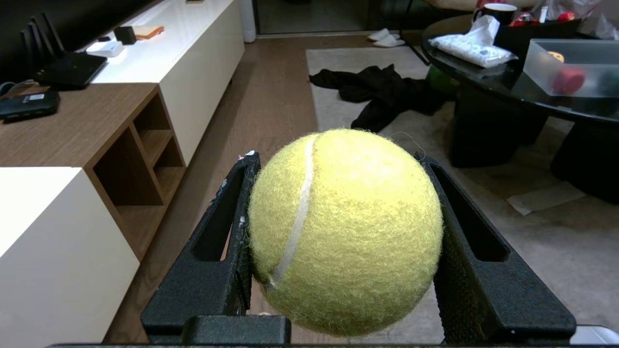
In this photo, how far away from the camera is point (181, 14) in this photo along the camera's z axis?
1.346m

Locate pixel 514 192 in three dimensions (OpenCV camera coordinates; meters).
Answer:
(0.703, 0.043, 1.059)

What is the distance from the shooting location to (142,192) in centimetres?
84.8

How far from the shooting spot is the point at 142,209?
0.872m

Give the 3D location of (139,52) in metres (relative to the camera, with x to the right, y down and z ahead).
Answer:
(-0.522, -0.398, 0.998)

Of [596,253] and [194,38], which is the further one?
[194,38]

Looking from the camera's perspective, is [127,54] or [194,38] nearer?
[127,54]

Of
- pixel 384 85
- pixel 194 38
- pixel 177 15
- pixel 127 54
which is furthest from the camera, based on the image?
pixel 384 85

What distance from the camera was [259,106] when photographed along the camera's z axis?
5.163ft

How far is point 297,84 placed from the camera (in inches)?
68.94

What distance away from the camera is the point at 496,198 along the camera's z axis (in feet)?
3.412

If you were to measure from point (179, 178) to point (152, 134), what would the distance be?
0.516 ft

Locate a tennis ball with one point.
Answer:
(344, 232)

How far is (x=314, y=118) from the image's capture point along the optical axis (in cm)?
147.6

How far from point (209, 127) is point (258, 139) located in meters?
0.249

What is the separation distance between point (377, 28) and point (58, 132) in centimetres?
245.0

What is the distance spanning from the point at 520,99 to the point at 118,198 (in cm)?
102.6

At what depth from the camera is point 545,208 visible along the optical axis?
1.002 meters
